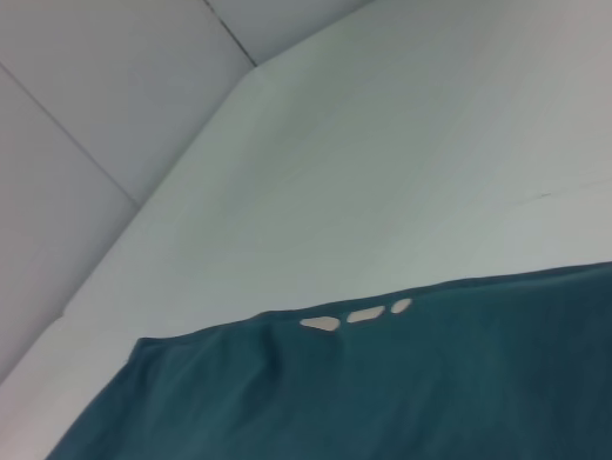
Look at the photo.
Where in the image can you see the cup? Not visible
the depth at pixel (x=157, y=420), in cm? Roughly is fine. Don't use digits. Fifty-eight centimetres
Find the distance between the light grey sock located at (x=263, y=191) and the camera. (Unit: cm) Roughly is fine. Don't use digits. No light grey sock in this image
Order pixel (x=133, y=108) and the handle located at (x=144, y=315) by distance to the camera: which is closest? Not in view
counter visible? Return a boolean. True
